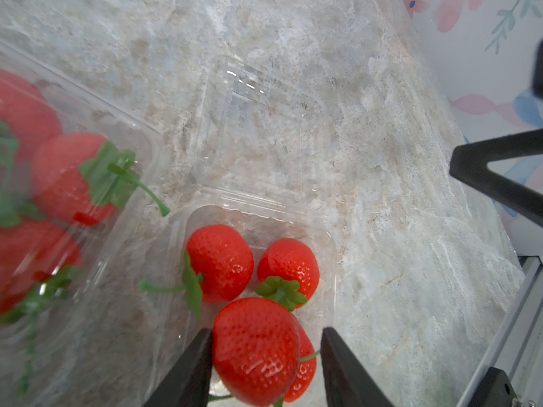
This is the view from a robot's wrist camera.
Prompt: How far back from the lens is the red strawberry at x=256, y=342? Answer in a sentence.
Response: Its depth is about 86 mm.

Prompt: side-to-side offset of the red strawberry at x=256, y=342 from fingertips
Tell me briefly.
Response: 4 mm left, more or less.

